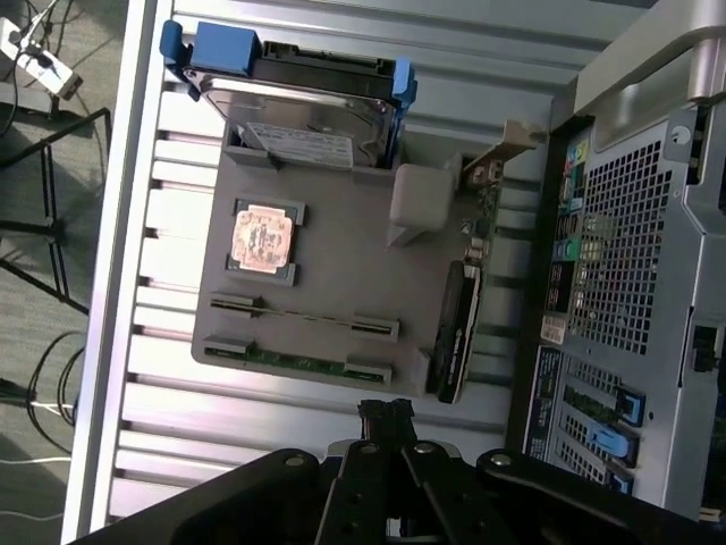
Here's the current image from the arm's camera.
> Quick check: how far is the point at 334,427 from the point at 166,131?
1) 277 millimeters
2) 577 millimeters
1
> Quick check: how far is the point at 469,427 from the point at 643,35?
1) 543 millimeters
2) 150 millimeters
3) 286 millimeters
3
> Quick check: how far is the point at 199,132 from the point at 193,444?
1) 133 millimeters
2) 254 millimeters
2
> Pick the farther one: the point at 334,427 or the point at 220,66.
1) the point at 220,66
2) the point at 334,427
2
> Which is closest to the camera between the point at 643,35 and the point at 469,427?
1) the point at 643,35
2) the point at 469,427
1
